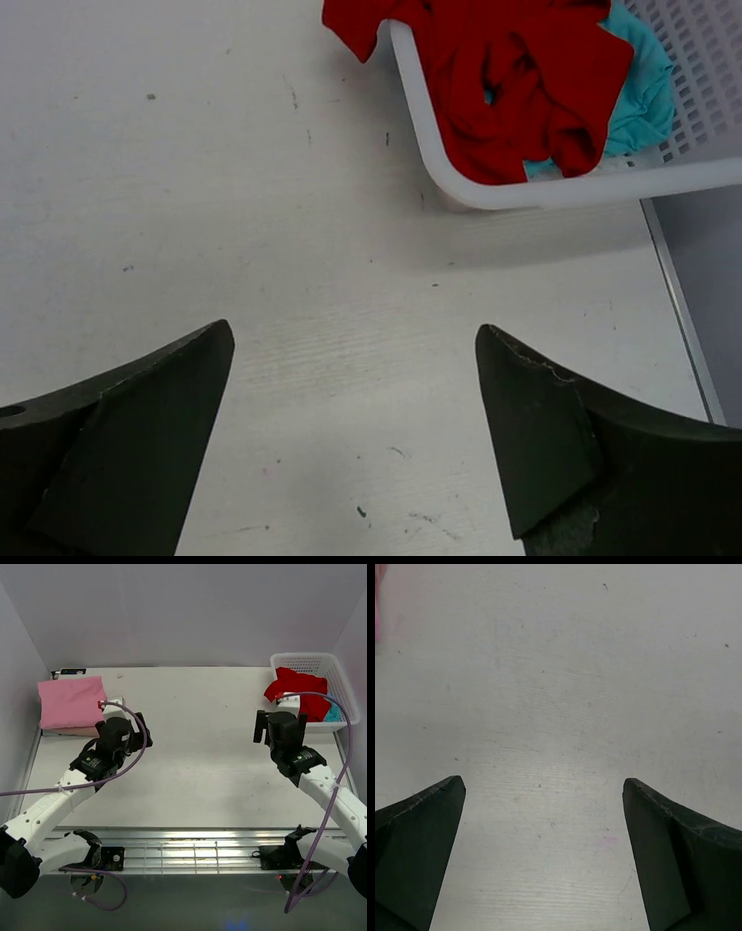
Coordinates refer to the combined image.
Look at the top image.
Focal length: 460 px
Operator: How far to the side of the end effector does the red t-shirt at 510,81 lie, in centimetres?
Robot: About 11 cm right, I think.
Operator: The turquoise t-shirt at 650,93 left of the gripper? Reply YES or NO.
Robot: NO
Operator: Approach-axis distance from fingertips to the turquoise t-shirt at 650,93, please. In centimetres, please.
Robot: 27 cm ahead.
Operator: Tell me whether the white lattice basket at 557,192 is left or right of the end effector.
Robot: Right, that's it.
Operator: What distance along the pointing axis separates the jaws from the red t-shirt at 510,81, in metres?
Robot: 0.26 m forward.
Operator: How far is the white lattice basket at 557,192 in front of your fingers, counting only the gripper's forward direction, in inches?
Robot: Close to 5 in.
